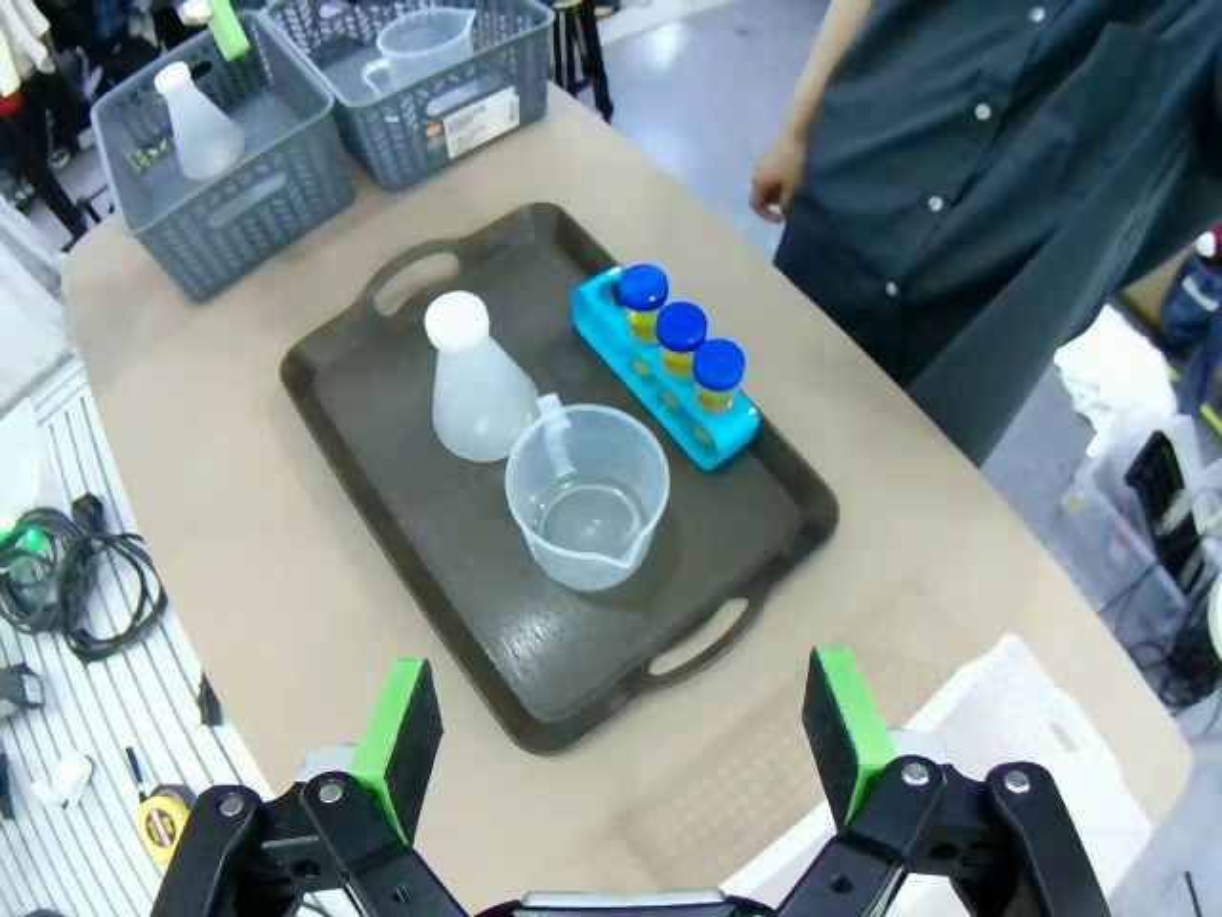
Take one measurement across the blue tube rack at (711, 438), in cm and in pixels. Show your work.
Actual size ≈ 17.6 cm
Edges: (581, 286), (741, 450)
Size in pixels = √((741 - 581)² + (450 - 286)²) = 229 px
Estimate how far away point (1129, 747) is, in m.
0.437
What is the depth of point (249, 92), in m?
0.695
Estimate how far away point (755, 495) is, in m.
0.517
